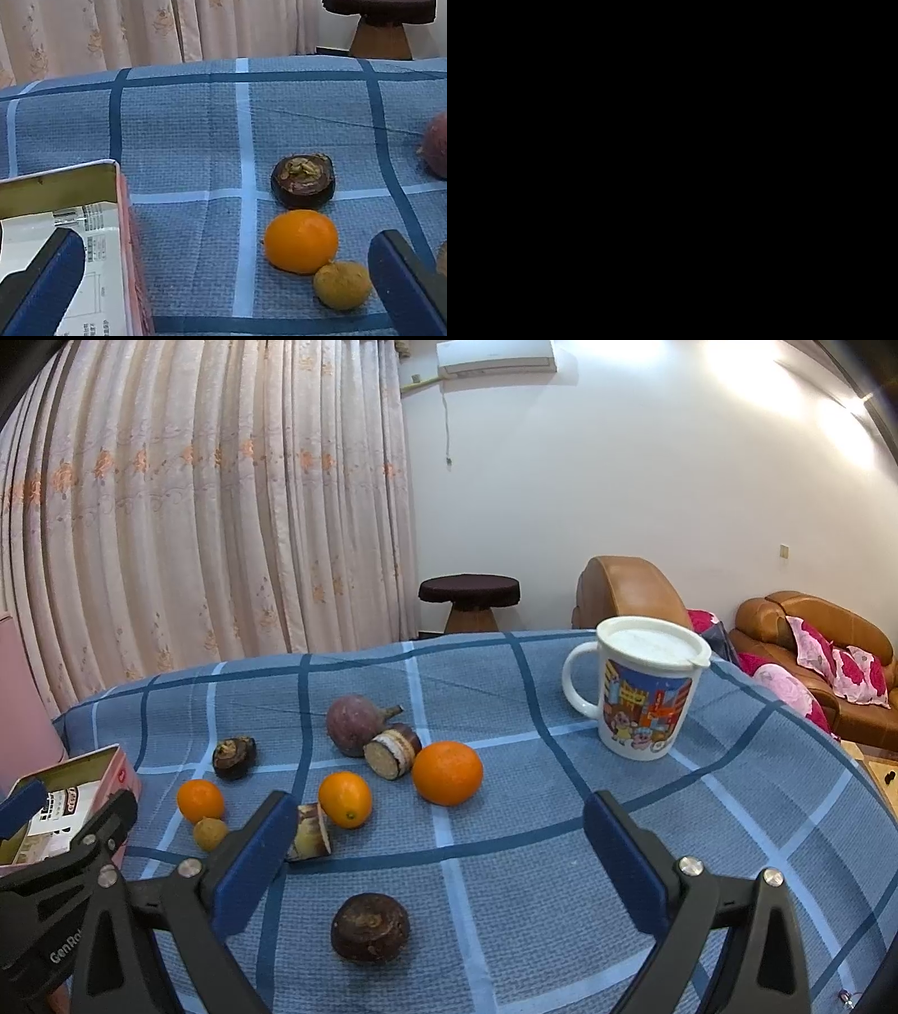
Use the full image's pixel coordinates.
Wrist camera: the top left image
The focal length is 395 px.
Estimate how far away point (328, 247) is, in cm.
19.3
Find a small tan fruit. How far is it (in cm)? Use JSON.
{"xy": [340, 285], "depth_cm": 17.3}
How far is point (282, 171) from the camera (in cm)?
25.7
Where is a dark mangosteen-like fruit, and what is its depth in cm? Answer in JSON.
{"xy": [302, 181], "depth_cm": 24.6}
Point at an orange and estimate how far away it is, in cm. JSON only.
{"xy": [301, 240], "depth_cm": 19.3}
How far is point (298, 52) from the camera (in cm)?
235.6
